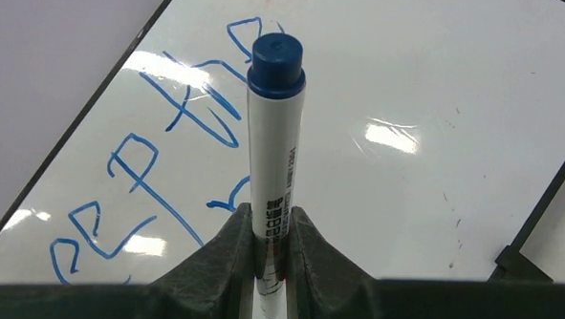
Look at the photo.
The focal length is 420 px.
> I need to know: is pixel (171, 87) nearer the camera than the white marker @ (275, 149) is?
nope
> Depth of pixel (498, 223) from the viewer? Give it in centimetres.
approx. 24.9 centimetres
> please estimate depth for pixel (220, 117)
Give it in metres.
approx. 0.291 metres
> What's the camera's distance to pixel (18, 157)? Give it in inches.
approx. 26.3 inches
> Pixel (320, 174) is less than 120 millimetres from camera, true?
nope
